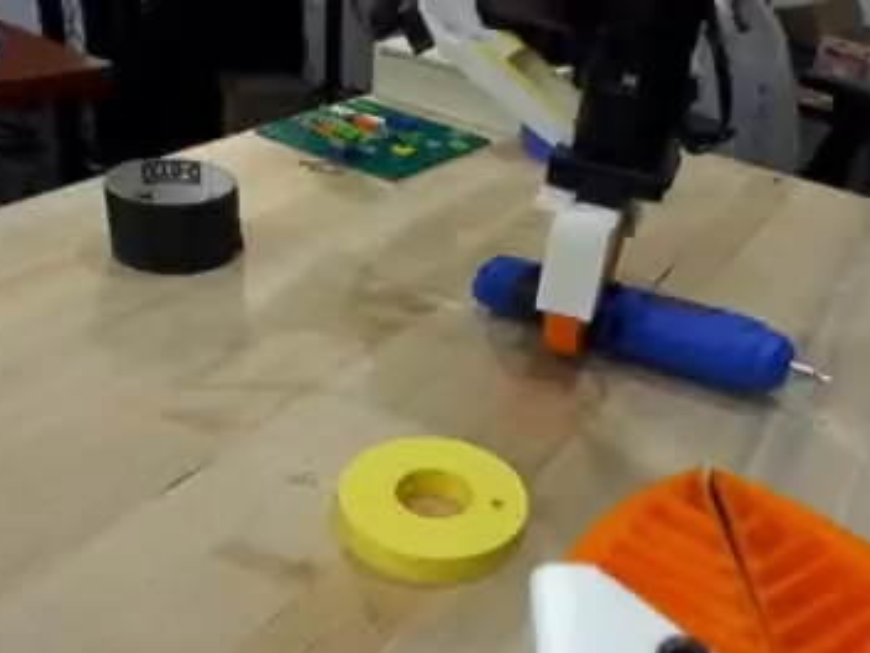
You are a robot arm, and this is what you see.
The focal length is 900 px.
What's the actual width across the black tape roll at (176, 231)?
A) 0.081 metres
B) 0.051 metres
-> A) 0.081 metres
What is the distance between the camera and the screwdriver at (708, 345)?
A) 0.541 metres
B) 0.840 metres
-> A) 0.541 metres
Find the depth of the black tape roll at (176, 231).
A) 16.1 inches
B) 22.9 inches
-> B) 22.9 inches
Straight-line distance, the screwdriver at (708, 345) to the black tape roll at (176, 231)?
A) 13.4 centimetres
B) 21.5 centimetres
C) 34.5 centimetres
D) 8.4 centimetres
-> C) 34.5 centimetres
